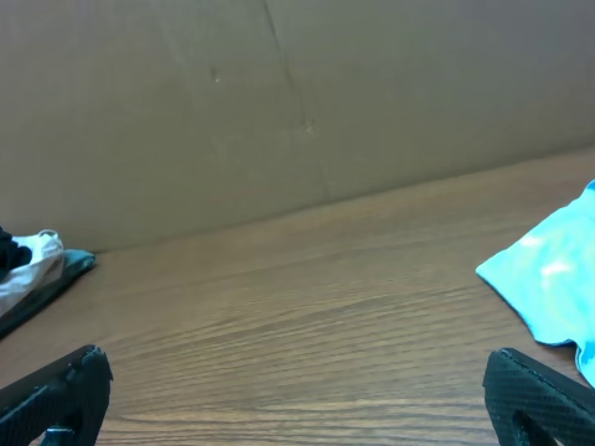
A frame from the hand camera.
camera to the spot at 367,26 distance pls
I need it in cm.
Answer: About 51.3 cm
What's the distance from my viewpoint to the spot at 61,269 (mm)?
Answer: About 666 mm
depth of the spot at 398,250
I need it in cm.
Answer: About 47.4 cm
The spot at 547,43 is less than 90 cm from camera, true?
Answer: Yes
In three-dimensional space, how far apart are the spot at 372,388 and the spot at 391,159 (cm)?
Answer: About 37.3 cm
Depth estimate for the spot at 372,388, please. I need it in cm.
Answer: About 31.7 cm
